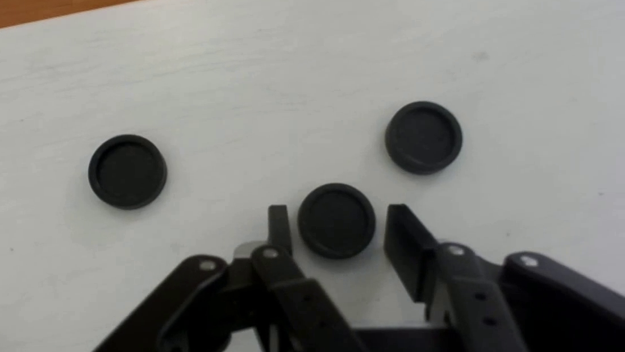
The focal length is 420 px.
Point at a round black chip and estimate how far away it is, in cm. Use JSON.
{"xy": [424, 137], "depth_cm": 17.7}
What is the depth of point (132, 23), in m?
0.197
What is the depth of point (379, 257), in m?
0.171
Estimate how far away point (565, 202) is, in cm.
17.4
